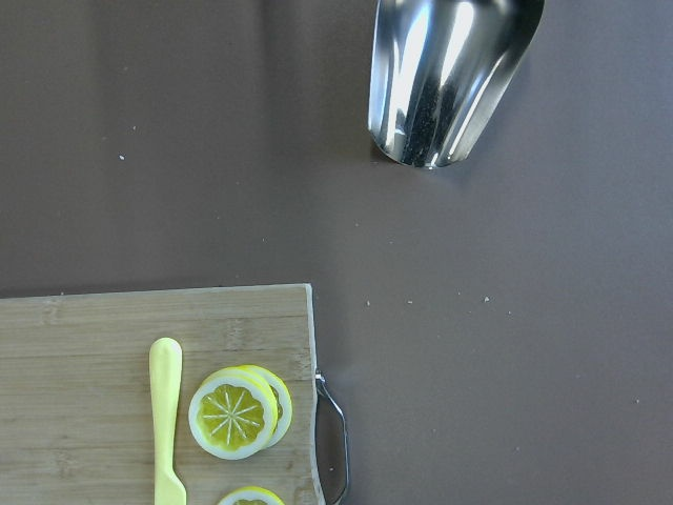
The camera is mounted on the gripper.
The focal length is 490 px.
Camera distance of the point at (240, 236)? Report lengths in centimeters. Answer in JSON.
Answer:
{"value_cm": 35}
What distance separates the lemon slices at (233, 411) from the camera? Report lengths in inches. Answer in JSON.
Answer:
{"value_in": 13}
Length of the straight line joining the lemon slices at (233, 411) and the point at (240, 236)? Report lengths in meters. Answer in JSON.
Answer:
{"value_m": 0.12}
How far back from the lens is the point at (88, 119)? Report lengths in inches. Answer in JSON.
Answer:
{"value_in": 14}
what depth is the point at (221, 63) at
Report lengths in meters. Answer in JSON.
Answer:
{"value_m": 0.35}
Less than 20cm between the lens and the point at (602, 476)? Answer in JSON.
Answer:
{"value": false}
